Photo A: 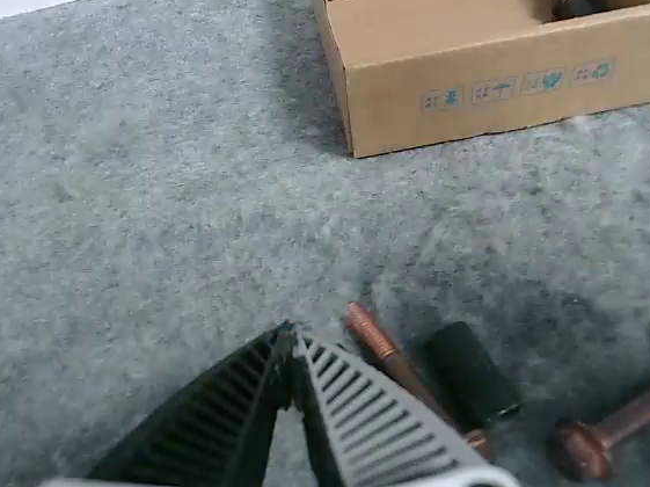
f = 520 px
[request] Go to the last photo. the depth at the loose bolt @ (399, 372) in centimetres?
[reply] ~18.0 cm.
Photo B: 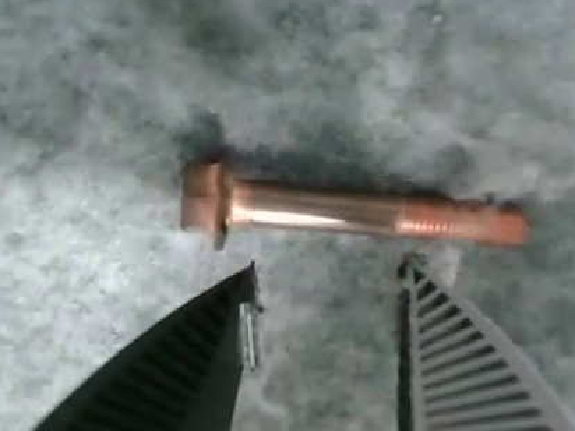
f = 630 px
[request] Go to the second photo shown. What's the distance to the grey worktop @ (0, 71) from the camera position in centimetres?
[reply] ~12.4 cm.
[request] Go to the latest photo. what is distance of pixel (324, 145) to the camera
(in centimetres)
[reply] ~13.3 cm.
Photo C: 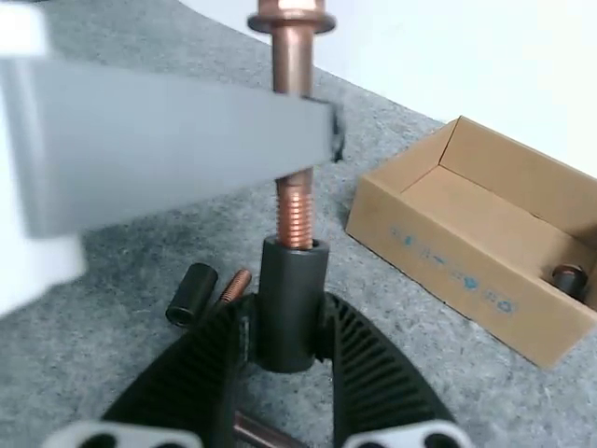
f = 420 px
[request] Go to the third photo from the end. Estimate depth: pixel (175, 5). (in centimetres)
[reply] ~36.5 cm.
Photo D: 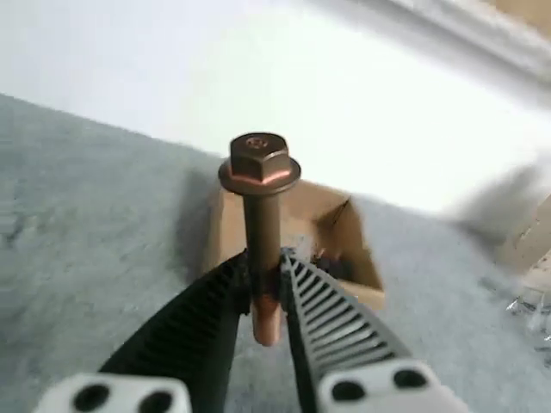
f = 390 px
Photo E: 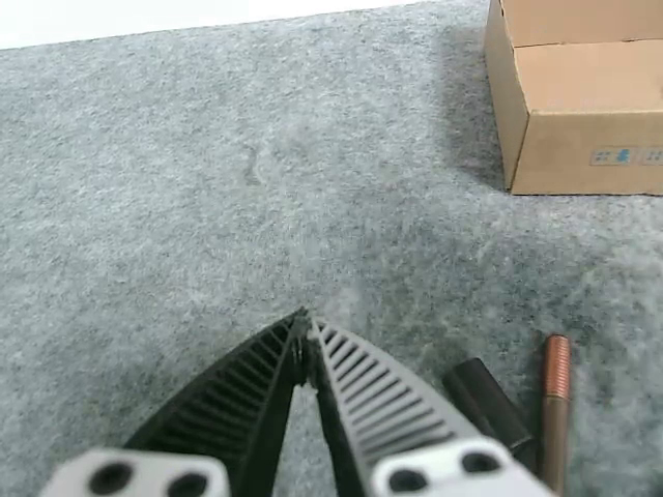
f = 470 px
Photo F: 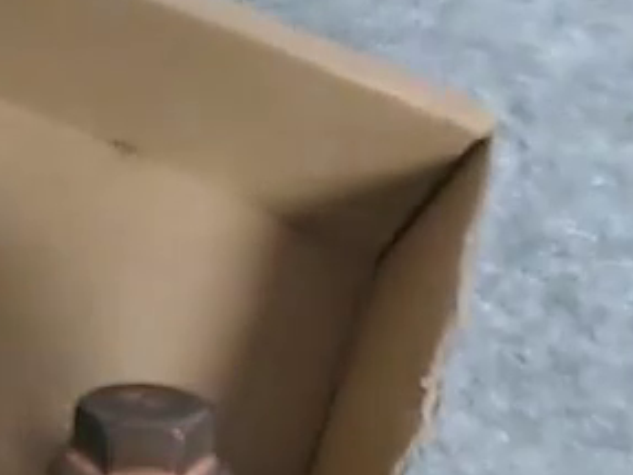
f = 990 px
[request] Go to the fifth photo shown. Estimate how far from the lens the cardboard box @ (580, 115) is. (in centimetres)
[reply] ~20.3 cm.
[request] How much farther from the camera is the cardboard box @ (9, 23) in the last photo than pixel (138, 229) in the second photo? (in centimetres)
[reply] 3.1 cm.
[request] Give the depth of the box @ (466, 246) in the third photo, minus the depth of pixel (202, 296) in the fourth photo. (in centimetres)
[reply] 13.1 cm.
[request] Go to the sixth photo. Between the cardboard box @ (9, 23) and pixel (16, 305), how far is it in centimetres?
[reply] ~5.1 cm.
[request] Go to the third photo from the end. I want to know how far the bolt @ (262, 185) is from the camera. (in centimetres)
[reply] ~9.9 cm.
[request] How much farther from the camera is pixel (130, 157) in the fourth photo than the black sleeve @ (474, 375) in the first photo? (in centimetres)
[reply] 26.7 cm.
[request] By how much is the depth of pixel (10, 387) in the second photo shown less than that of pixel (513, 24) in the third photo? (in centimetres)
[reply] 23.4 cm.
